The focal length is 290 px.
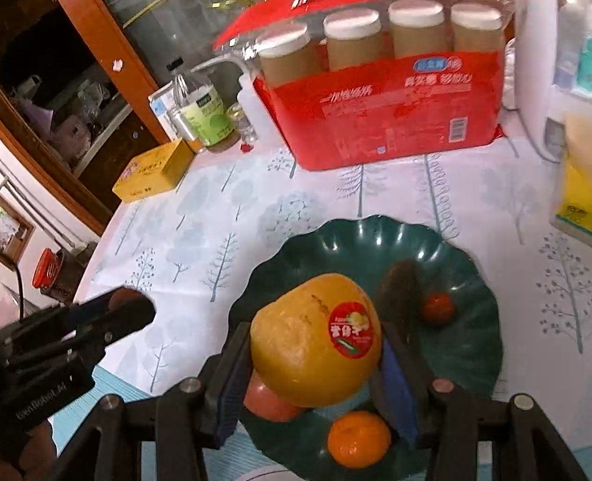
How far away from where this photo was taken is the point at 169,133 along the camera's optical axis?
0.551m

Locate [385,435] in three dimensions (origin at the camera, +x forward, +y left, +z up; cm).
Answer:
(15.4, -5.9, -13.1)

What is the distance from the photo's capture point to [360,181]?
13.52 inches

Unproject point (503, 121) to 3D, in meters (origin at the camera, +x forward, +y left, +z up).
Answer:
(0.318, -0.304, 0.183)

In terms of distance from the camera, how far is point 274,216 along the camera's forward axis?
0.360 m

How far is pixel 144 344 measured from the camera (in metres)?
0.322

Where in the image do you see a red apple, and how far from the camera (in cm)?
(267,404), 18.2 cm

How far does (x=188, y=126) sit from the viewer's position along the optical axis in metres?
0.502

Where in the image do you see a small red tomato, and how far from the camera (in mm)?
[437,307], 203 mm

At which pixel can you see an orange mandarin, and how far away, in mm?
[358, 438], 155 mm

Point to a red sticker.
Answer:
(351, 331)

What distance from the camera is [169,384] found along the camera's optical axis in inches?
10.87

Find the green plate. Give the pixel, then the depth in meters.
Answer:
(469,354), 0.181 meters

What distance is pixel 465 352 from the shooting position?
18.5 cm

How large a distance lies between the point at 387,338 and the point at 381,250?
6.79 inches

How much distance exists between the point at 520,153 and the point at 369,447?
0.377 m

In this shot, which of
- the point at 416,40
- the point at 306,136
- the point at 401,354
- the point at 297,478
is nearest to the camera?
the point at 401,354

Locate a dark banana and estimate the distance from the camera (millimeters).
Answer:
[402,295], 212 millimeters

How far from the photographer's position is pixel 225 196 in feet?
1.386

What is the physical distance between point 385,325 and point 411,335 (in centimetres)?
11.6

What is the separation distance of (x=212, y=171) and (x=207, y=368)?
443 millimetres

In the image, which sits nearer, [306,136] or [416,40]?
[416,40]

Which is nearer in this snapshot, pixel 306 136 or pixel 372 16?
pixel 372 16
